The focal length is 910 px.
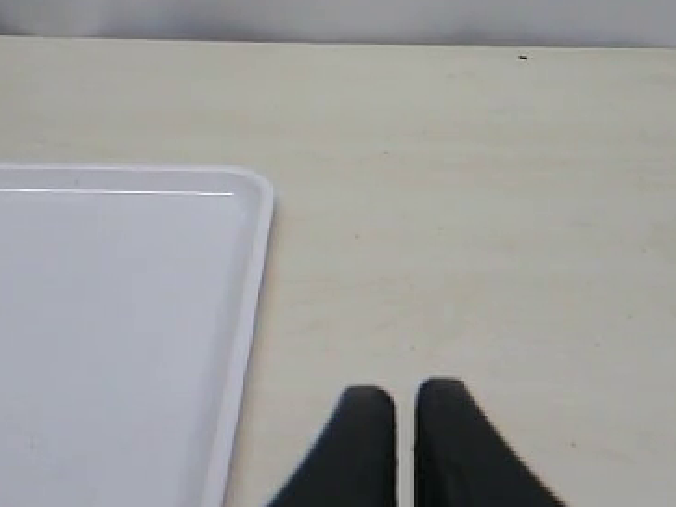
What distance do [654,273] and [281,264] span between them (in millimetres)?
184

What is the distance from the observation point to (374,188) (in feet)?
1.68

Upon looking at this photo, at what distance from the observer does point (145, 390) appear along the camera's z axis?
1.242ft

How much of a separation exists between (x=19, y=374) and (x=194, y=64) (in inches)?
12.47

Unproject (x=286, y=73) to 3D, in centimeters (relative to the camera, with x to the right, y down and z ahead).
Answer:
(-3.5, -12.5, 63.5)

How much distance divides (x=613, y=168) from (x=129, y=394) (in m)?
0.31

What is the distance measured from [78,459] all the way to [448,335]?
16.3cm

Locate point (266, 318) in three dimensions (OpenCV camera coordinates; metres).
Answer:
(-0.032, 0.030, 0.418)

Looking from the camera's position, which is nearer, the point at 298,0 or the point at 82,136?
the point at 82,136

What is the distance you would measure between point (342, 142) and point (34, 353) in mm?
233

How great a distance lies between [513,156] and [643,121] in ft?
0.33

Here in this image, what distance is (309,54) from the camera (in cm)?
66.2

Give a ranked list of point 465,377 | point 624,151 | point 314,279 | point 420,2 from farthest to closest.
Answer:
point 420,2
point 624,151
point 314,279
point 465,377

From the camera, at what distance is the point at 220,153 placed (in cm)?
54.3

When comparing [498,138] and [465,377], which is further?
[498,138]

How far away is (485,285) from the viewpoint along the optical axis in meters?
0.44

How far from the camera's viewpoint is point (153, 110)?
58.5 cm

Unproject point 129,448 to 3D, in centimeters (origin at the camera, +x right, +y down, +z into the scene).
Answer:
(-7.9, 7.4, 35.3)

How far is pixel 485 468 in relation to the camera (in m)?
0.09

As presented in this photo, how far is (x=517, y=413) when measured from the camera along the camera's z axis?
0.37 m

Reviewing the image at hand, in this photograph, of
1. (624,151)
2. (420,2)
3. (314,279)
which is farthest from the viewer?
(420,2)

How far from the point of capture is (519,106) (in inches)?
23.41
